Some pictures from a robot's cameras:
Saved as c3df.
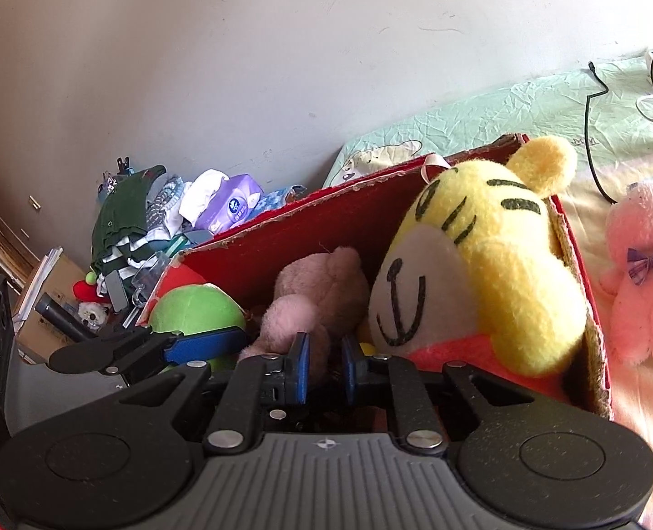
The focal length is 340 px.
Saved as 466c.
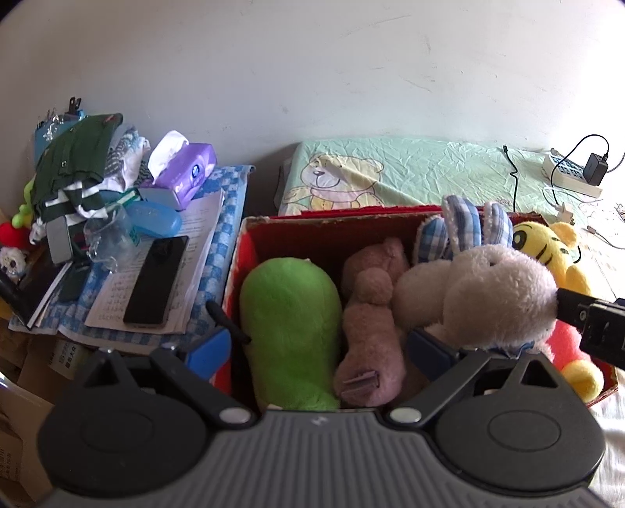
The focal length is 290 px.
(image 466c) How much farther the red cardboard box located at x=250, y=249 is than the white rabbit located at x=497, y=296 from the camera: 12 cm.
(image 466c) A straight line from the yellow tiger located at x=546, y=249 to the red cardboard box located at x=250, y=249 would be 25 cm long.
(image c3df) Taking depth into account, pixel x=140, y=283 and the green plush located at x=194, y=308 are 39 cm apart.
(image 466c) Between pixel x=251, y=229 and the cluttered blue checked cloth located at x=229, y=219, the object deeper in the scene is the cluttered blue checked cloth located at x=229, y=219.
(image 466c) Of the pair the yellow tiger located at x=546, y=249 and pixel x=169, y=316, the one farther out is pixel x=169, y=316.
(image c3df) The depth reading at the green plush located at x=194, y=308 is 22 cm.
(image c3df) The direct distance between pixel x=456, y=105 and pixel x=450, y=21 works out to 14 cm.
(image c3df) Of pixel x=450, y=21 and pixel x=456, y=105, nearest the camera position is pixel x=450, y=21.
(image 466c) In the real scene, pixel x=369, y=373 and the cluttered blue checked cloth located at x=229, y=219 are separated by 38 cm, point to point.
